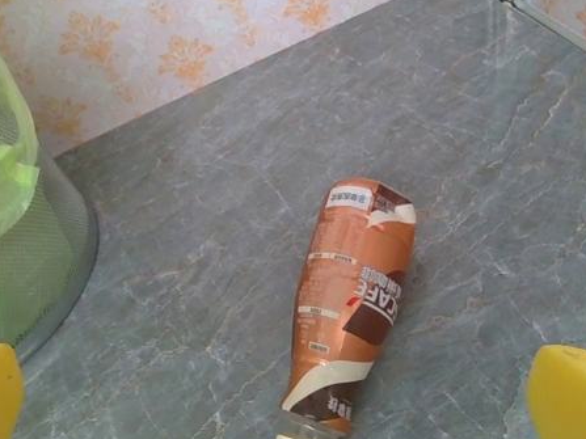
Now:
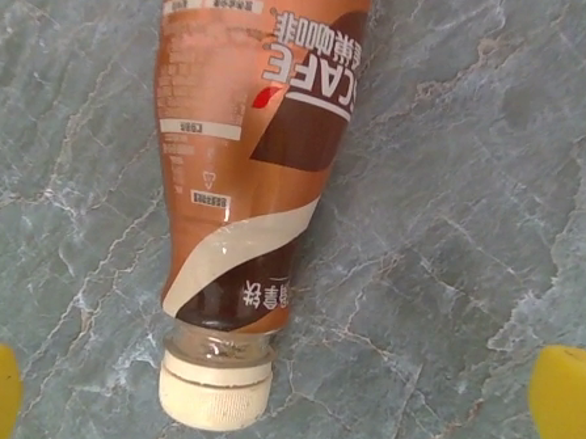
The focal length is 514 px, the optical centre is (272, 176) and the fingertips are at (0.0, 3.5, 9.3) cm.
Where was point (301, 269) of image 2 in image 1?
[357, 412]
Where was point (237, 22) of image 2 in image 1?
[344, 266]
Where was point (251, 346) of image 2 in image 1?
[327, 437]
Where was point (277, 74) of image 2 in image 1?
[359, 291]
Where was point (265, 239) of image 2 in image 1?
[344, 374]
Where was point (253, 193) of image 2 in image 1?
[341, 347]
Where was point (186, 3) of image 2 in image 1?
[321, 255]
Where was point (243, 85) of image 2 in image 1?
[343, 294]
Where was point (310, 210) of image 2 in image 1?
[368, 366]
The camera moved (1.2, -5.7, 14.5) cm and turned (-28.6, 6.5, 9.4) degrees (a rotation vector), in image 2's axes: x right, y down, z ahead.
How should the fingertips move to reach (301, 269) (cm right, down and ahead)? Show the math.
In image 1: (357, 412)
Lens distortion: small
With the camera's turn undone = (357, 412) rotated by (28.6, -6.5, -9.4) degrees = (306, 130)
Parallax in y = 130 - 269 = -139 px
Pixels from centre = 130 - 176 = -46 px
Depth = (focal length × move down - pixels from centre × move ahead) / parallax = (514 × (-5.7) - (-46) × 14.5) / (-139) = (-2929.8 - (-667)) / (-139) = -2262.8 / (-139) = 16.3 cm
Right of the camera = (x - centre x) × depth / focal length = (301 - 272) × 16.3 / 514 = 0.9 cm
Down from the camera = (y - centre y) × depth / focal length = (269 - 176) × 16.3 / 514 = 2.9 cm
From the fingertips = (right, down, depth) - fingertips = (0.9, 2.9, 16.3) - (0.0, 3.5, 9.3) = (0.9, -0.6, 7.0) cm
Would closing now pinch that exact spot? no
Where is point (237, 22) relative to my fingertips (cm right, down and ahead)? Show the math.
In image 1: (344, 266)
Lens distortion: small
With the camera's turn undone = (344, 266) rotated by (28.6, -6.5, -9.4) degrees = (278, -5)
Parallax in x = 278 - 237 = 41 px
Pixels from centre = 278 - 272 = 6 px
Depth = (focal length × move right - pixels from centre × move ahead) / parallax = (514 × 1.2 - 6 × 14.5) / 41 = (616.8 - 87) / 41 = 529.8 / 41 = 12.9 cm
Right of the camera = (x - centre x) × depth / focal length = (237 - 272) × 12.9 / 514 = -0.9 cm
Down from the camera = (y - centre y) × depth / focal length = (22 - 176) × 12.9 / 514 = -3.9 cm
From the fingertips = (right, down, depth) - fingertips = (-0.9, -3.9, 12.9) - (0.0, 3.5, 9.3) = (-0.9, -7.4, 3.6) cm
Would closing now pinch that exact spot? no
